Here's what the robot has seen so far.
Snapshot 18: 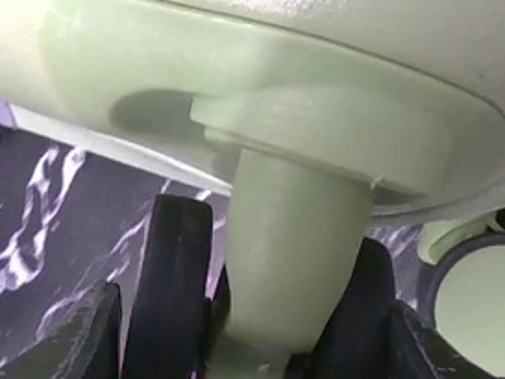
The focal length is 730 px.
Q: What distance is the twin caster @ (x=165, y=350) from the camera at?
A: 12.1 cm.
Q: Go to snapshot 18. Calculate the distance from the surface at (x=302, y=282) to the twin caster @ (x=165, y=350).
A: 2.6 cm.
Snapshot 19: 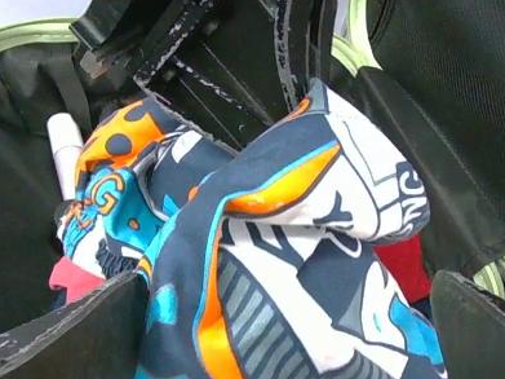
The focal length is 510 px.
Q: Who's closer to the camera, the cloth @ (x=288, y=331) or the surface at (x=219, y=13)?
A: The cloth @ (x=288, y=331).
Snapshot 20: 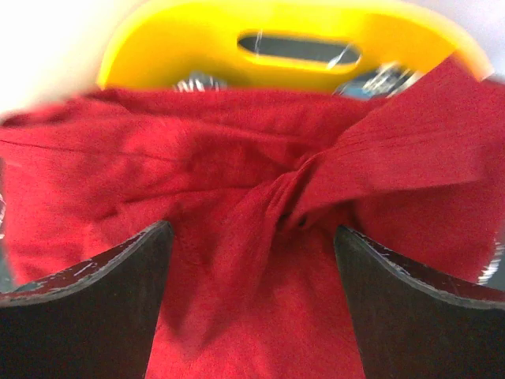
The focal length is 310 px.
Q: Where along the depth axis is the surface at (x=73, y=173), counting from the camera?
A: 14.8 cm.
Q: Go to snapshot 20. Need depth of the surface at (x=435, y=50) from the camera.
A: 16.5 cm.
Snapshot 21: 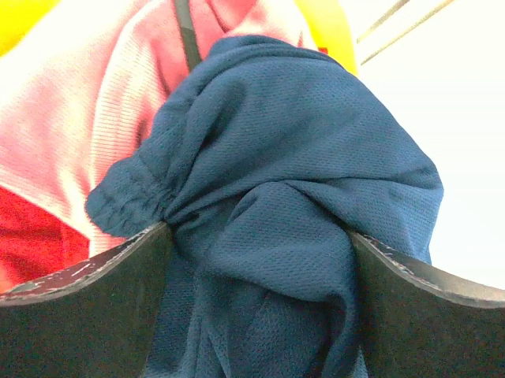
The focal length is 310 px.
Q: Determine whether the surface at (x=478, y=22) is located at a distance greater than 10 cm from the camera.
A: Yes.
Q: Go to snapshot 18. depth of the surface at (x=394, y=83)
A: 10.7 cm.
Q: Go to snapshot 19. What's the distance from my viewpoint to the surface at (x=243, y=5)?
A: 16.4 cm.
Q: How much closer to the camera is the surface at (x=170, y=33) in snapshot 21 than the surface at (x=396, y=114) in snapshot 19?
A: 34.6 cm.
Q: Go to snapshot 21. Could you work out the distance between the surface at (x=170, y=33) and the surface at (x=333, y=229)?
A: 12.5 cm.
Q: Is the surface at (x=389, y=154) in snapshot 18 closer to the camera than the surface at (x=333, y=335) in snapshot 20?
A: Yes.
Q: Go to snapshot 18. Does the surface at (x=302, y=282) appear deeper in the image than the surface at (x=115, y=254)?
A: No.
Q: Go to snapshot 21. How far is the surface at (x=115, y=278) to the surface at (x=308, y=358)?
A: 7.3 cm.
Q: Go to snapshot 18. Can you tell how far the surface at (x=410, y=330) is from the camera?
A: 11.7 cm.
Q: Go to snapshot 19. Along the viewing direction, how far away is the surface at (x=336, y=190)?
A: 15.3 cm.
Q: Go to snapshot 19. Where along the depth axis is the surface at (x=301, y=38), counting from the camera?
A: 16.3 cm.
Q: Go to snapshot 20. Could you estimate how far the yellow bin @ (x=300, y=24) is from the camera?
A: 17.6 cm.
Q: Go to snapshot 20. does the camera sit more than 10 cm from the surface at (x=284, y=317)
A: Yes.
